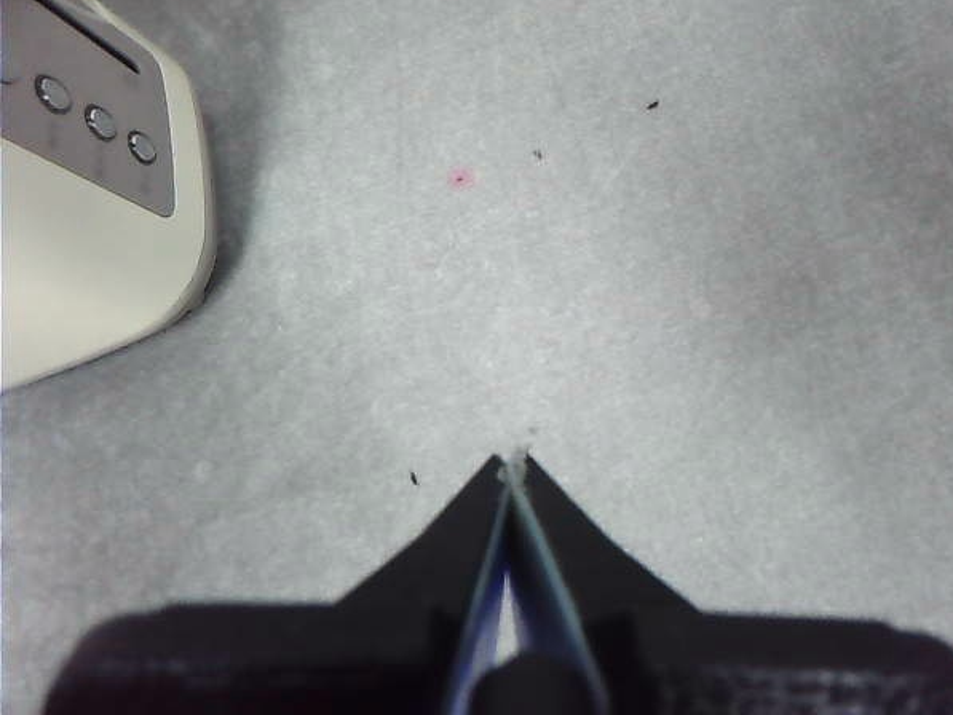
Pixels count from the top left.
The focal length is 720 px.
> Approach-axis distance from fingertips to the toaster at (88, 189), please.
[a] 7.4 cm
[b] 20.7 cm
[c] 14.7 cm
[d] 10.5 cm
[c] 14.7 cm
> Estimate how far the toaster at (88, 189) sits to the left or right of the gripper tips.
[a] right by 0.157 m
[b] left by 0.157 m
[b] left by 0.157 m
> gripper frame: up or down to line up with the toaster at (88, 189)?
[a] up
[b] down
[a] up
